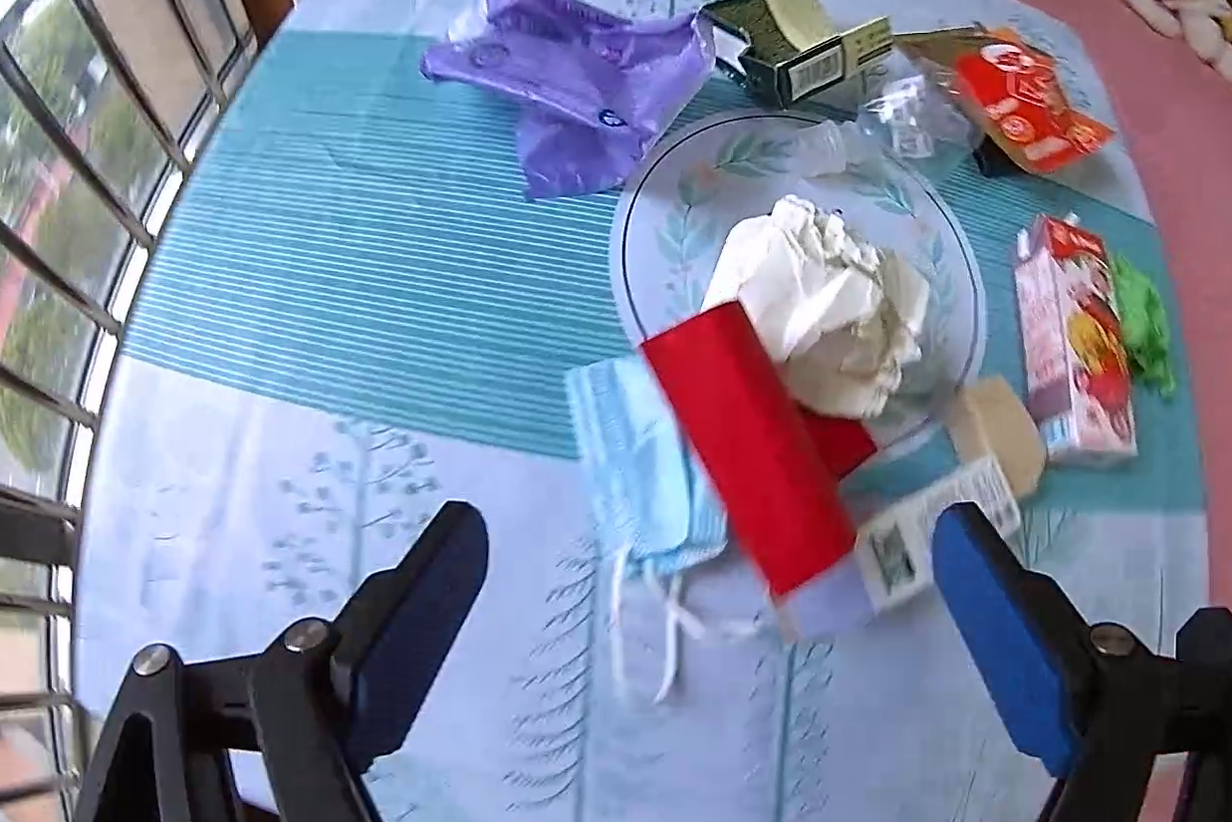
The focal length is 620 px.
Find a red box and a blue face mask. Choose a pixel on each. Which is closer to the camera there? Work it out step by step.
Red box: pixel (756, 449), depth ≈ 18.0 cm
Blue face mask: pixel (645, 457), depth ≈ 23.6 cm
Depths: 18.0 < 23.6
Answer: red box
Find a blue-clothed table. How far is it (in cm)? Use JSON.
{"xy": [357, 290], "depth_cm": 25.0}
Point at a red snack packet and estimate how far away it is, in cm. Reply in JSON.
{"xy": [1023, 99], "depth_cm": 34.8}
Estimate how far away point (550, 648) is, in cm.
21.6
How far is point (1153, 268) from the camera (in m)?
0.37
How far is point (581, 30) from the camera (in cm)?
27.6
